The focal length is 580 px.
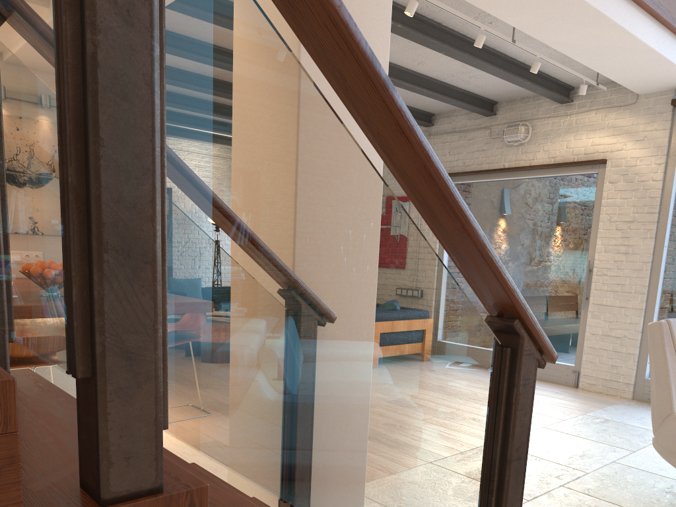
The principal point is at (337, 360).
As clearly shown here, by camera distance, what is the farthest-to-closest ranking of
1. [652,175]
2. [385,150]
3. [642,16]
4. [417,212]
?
1. [417,212]
2. [652,175]
3. [642,16]
4. [385,150]

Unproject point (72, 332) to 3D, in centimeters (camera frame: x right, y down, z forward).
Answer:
(-34, -4, 73)

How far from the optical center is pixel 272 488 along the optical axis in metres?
1.01

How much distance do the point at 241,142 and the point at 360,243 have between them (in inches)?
11.4

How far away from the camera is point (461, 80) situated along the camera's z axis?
5.75m

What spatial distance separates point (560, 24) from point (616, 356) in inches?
125

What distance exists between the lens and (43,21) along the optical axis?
0.67m

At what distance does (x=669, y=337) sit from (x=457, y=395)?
2489 millimetres

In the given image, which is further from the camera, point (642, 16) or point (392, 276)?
point (642, 16)

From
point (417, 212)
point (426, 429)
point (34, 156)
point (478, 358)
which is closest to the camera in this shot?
point (34, 156)

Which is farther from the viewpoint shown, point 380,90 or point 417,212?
point 417,212

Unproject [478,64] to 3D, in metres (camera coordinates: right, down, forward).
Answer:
(1.19, -2.49, 4.84)

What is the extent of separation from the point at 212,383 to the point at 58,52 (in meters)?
0.47

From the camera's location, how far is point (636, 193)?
5.46 m

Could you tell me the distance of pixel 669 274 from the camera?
5.39 metres

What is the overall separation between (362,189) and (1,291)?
24.0 inches

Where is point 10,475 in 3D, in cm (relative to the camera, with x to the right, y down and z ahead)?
(-39, 14, 68)

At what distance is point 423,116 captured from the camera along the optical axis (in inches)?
278

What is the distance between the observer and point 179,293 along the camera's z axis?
0.83 m

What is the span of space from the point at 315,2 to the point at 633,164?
554cm

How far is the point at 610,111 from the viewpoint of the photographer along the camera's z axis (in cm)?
557

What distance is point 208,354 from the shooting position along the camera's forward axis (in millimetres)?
880

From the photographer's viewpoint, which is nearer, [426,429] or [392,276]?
[392,276]
